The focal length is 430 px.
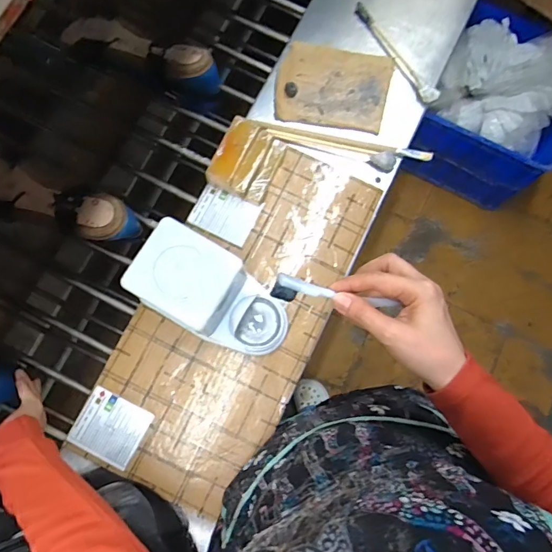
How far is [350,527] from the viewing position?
0.711 ft

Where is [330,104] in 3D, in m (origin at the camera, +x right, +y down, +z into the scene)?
(0.082, -0.259, 0.652)

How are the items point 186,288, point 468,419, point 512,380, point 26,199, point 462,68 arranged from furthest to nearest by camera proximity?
1. point 512,380
2. point 462,68
3. point 26,199
4. point 186,288
5. point 468,419

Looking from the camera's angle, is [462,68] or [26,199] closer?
[26,199]

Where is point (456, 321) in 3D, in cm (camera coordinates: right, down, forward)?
(64.9, 16.4, 152.1)

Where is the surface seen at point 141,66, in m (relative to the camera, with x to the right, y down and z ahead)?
(-0.203, -0.315, 0.656)

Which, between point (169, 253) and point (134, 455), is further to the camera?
point (134, 455)

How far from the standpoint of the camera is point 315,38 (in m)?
0.704

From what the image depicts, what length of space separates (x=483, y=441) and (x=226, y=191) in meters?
0.442

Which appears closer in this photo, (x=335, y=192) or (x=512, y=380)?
(x=335, y=192)

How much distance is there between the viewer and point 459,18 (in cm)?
69.3

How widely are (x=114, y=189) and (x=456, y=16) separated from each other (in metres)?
0.979

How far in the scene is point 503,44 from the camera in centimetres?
123.5

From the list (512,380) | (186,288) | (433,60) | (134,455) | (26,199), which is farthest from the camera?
(512,380)

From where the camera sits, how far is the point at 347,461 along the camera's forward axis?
329 millimetres

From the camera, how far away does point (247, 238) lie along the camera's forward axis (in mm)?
602

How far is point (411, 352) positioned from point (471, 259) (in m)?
1.341

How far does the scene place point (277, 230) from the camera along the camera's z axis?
60.3 cm

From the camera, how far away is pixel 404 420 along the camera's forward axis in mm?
420

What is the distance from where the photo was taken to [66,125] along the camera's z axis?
119.4 cm

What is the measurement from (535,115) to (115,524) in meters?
1.346

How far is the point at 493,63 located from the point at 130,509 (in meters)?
1.372

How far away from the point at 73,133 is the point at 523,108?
1247 millimetres
